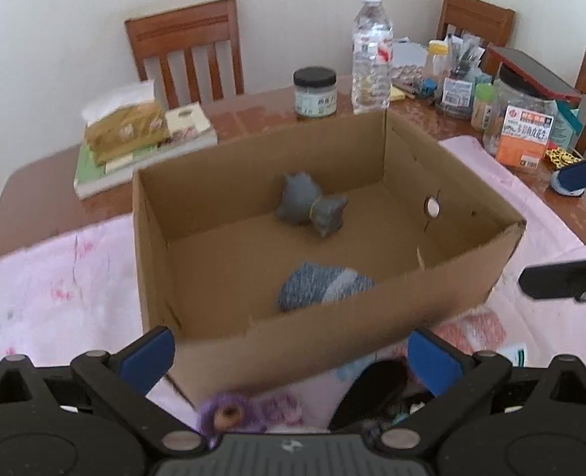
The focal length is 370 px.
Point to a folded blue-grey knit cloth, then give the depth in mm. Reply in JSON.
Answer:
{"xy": [326, 289], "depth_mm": 299}

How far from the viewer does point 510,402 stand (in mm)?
81

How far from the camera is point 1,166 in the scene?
3.706 ft

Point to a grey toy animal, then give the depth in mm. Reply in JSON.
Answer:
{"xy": [311, 207], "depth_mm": 387}

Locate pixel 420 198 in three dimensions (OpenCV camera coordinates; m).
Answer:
(0.141, -0.044, 0.396)

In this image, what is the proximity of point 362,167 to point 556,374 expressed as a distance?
0.386 metres

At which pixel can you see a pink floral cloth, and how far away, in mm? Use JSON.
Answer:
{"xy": [46, 287], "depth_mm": 365}

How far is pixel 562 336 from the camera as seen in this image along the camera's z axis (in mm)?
286

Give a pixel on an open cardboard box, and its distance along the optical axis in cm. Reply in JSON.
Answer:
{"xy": [396, 322], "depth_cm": 26.4}

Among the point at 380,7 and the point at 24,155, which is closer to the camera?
the point at 380,7

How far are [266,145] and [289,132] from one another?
0.027 m

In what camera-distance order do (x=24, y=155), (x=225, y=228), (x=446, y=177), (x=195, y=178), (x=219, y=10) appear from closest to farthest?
1. (x=446, y=177)
2. (x=195, y=178)
3. (x=225, y=228)
4. (x=219, y=10)
5. (x=24, y=155)

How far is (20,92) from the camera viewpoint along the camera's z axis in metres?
1.000

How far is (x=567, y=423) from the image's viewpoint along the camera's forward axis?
0.173 ft

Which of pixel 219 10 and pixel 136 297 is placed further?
pixel 219 10

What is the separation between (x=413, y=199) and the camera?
1.343 ft

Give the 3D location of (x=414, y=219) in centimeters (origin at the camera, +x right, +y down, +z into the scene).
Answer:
(14.0, -2.1, 41.3)

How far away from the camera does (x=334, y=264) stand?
0.374 metres

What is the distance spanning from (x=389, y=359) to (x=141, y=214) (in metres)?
0.236

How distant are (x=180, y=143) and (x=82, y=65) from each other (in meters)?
0.907

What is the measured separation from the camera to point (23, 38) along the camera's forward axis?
2.908ft
